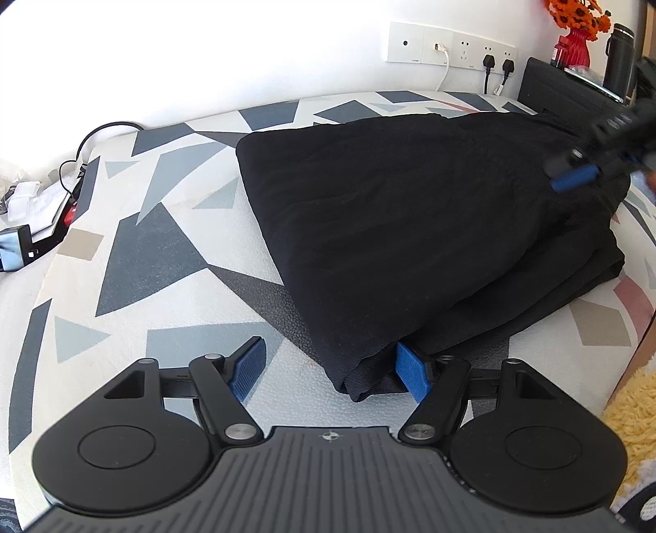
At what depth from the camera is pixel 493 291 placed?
172 millimetres

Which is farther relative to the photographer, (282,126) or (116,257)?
(282,126)

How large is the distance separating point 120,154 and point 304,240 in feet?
1.317

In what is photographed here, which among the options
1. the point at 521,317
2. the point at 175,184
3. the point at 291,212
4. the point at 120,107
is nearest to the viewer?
the point at 521,317

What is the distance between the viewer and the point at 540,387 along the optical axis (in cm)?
7.1

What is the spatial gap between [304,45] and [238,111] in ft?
0.556

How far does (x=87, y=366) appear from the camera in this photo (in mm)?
164

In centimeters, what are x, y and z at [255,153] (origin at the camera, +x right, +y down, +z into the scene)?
(-6.9, -10.7, 26.4)

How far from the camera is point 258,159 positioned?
259mm

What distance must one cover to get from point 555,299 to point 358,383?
15.9 centimetres

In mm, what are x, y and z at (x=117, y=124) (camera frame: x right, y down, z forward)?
(-365, -249, 386)

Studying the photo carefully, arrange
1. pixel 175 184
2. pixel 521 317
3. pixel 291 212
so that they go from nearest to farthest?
pixel 521 317, pixel 291 212, pixel 175 184

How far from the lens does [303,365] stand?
0.579ft

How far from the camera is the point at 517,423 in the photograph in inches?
2.18

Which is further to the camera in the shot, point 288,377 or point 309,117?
point 309,117

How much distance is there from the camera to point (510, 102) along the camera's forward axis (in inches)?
23.53

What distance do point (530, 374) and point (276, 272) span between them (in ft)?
0.602

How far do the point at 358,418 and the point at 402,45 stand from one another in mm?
641

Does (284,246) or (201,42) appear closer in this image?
(284,246)

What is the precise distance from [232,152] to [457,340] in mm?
334

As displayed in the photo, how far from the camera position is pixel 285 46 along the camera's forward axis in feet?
1.386

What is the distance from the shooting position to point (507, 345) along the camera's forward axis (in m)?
0.171

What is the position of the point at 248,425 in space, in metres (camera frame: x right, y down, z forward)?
(-0.019, 0.037, 0.063)
